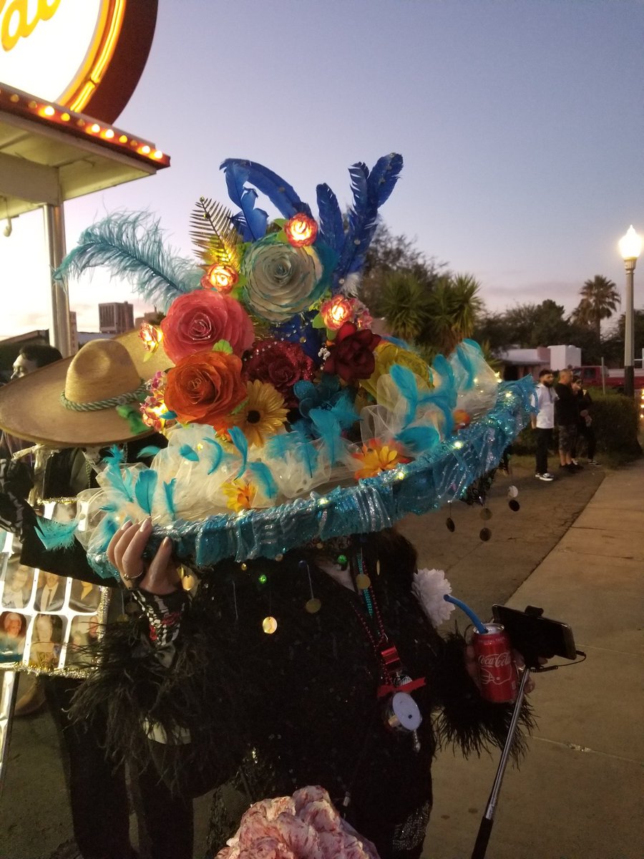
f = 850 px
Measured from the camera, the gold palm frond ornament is 1.18 m away.
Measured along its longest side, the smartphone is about 0.15 m.
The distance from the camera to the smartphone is 1.33 m.
